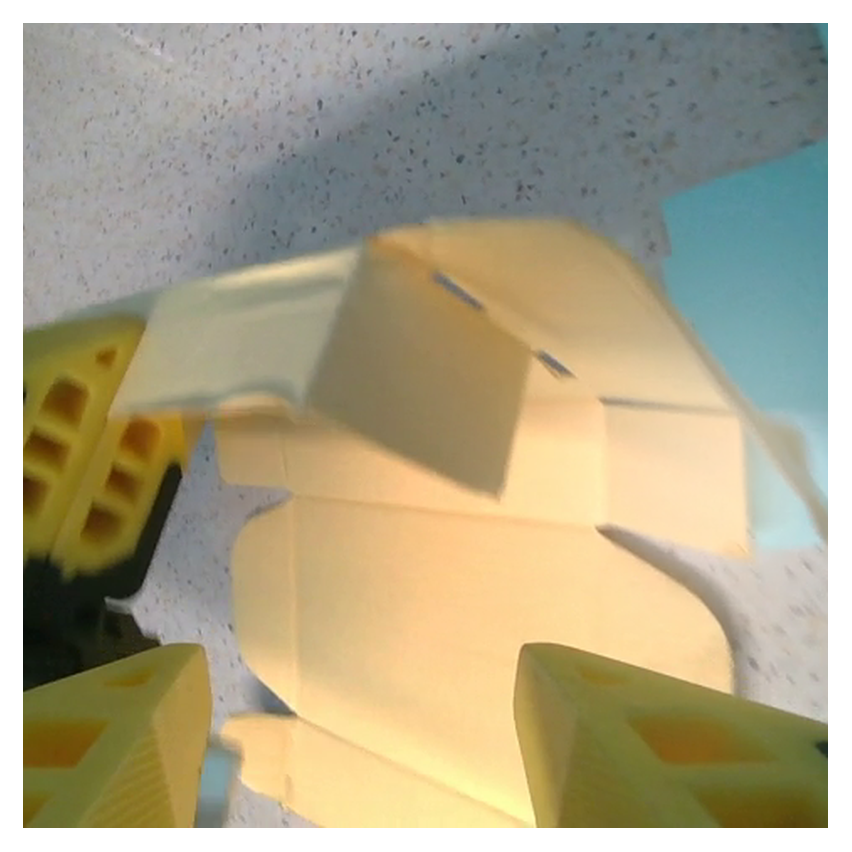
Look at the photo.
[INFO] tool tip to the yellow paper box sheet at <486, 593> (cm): 14.5
